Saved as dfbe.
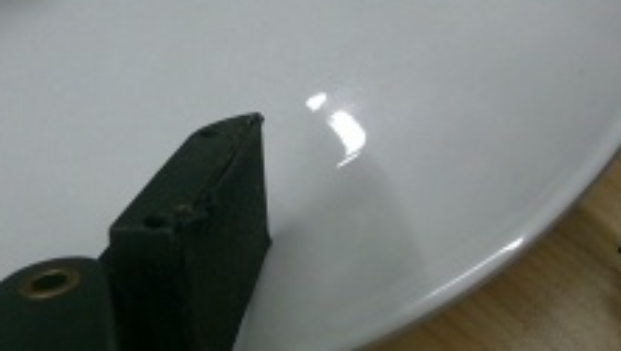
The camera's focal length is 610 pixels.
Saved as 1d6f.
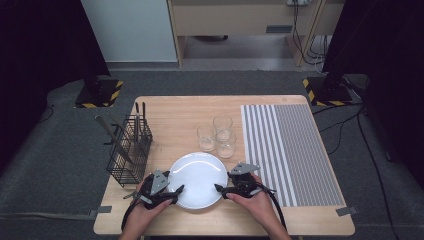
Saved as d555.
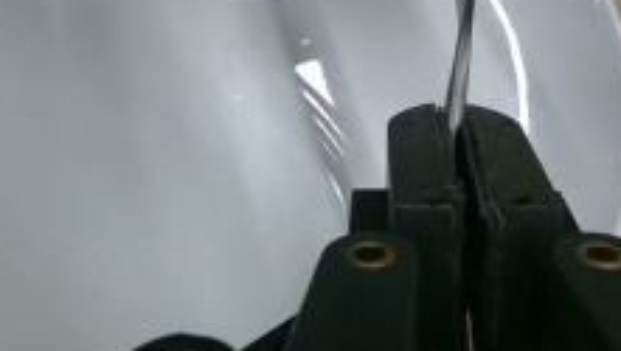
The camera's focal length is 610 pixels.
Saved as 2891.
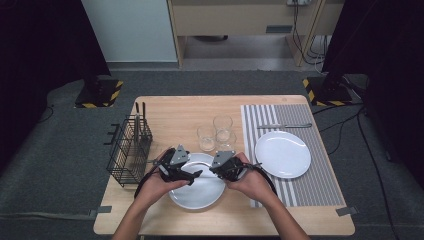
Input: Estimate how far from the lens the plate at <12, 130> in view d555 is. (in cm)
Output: 15.4 cm
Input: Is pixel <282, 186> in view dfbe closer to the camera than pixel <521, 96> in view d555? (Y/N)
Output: Y
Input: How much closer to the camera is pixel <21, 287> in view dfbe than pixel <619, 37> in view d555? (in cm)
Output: 8.8 cm
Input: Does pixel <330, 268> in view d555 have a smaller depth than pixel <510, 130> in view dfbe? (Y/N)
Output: Y
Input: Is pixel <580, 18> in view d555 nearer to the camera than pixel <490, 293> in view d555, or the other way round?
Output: Pixel <490, 293> in view d555
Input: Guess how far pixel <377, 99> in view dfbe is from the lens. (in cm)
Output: 12.2 cm
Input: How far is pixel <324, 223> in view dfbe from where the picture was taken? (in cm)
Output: 10.1 cm
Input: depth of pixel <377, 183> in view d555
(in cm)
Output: 15.4 cm
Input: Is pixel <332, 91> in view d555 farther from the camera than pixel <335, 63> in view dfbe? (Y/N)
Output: Y
